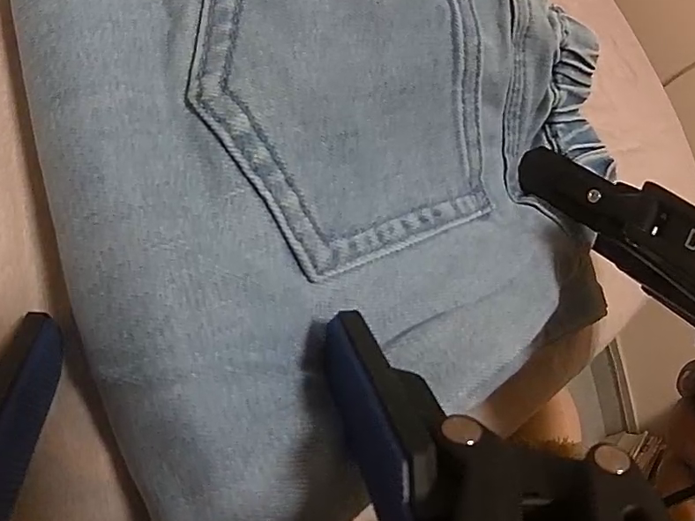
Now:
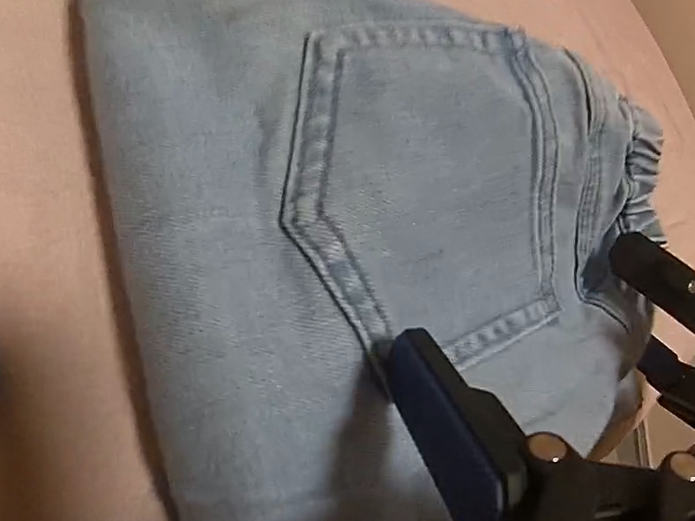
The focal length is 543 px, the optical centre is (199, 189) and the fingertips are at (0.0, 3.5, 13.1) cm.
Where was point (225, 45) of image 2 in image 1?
out of view
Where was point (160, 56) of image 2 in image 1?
out of view
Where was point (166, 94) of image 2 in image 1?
out of view
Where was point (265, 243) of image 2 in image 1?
[172, 120]
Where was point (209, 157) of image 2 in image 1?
[116, 42]
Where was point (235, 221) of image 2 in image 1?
[140, 97]
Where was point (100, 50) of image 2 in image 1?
out of view
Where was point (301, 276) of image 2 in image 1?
[206, 149]
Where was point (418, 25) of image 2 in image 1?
out of view
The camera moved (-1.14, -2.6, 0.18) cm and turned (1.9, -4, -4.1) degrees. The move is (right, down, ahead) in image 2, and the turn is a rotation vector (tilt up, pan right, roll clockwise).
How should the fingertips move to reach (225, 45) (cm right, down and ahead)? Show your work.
Match in image 1: out of view, so can't triangulate
Depth: about 13.6 cm
Right of the camera = (x - centre x) * depth / focal length = (225 - 199) * 13.6 / 543 = 0.7 cm
Down from the camera = (y - centre y) * depth / focal length = (45 - 189) * 13.6 / 543 = -3.6 cm
From the fingertips = (right, down, depth) - fingertips = (0.7, -3.6, 13.6) - (0.0, 3.5, 13.1) = (0.7, -7.1, 0.5) cm
Between the fingers? no
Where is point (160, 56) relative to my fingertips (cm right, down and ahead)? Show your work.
Match in image 1: out of view, so can't triangulate
Depth: about 13.4 cm
Right of the camera = (x - centre x) * depth / focal length = (160 - 199) * 13.4 / 543 = -1.0 cm
Down from the camera = (y - centre y) * depth / focal length = (56 - 189) * 13.4 / 543 = -3.3 cm
From the fingertips = (right, down, depth) - fingertips = (-1.0, -3.3, 13.4) - (0.0, 3.5, 13.1) = (-1.0, -6.8, 0.3) cm
Between the fingers? no
